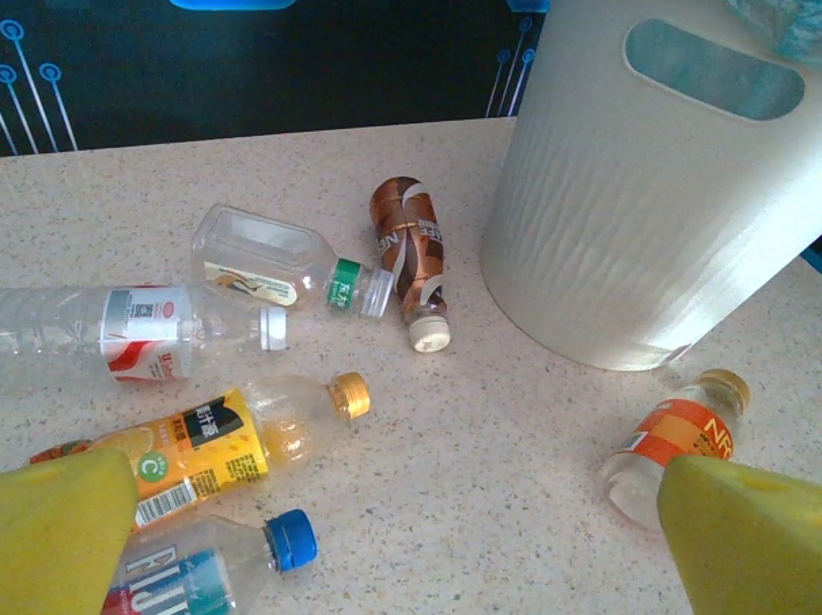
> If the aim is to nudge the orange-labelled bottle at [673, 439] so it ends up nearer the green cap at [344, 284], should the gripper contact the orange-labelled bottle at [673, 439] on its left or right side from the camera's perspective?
right
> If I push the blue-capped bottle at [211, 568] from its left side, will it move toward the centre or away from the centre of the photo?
toward the centre
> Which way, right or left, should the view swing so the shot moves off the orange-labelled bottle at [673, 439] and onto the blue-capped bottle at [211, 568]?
left
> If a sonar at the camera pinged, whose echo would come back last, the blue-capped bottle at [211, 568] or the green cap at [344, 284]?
the green cap
